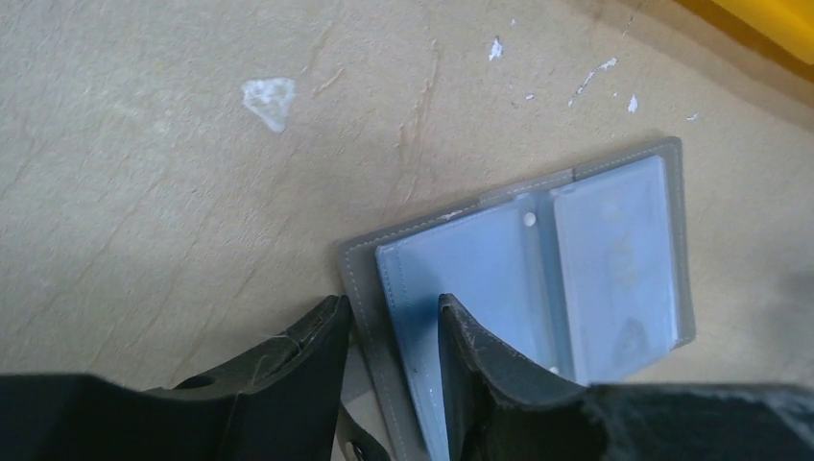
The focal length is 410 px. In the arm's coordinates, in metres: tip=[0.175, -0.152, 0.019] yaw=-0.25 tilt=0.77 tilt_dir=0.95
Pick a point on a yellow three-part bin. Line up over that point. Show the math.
Yellow three-part bin: at (787, 28)
Spot straight below the gripper: (386, 298)
Offset right in the picture ≈ 0.156 m
Offset up in the picture ≈ 0.104 m
Picture right, in the arm's axes = (cos(yaw), sin(yaw)) = (cos(-0.25), sin(-0.25)) = (0.969, -0.247)
Picture up, in the arm's axes = (-sin(yaw), cos(yaw)) = (0.247, 0.969)
Move = offset right × picture right + offset up × picture up = 0.156 × (0.969, -0.247) + 0.104 × (0.247, 0.969) = (0.177, 0.062) m
New position = tip + move = (0.175, -0.152) + (0.177, 0.062) = (0.352, -0.090) m
Length of the move = √(0.177² + 0.062²) = 0.188 m
Lined up before moving (within 0.02 m)? 0.188 ≥ 0.02, so no
